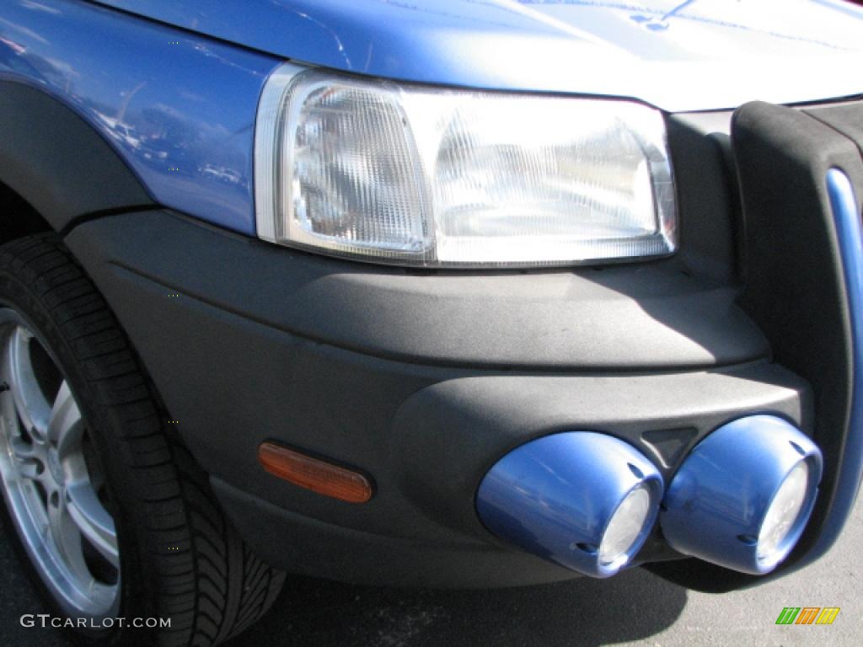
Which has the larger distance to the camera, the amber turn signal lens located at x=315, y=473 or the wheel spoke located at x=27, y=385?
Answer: The wheel spoke
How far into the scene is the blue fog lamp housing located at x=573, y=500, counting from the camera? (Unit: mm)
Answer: 1286 millimeters
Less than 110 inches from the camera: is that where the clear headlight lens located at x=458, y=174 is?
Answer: Yes
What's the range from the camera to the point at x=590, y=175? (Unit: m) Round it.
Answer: 1.44 meters
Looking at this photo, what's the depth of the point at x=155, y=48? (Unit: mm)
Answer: 1461 millimeters
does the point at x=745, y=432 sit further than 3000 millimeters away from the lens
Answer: No
